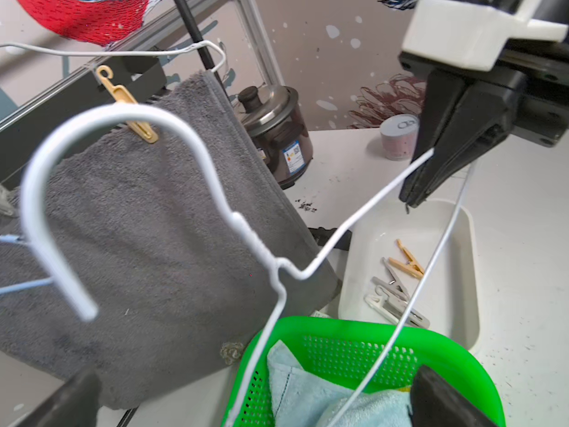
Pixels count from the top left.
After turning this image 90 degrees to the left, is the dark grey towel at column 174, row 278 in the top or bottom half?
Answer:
bottom
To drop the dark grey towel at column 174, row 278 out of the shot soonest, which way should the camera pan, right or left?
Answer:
right
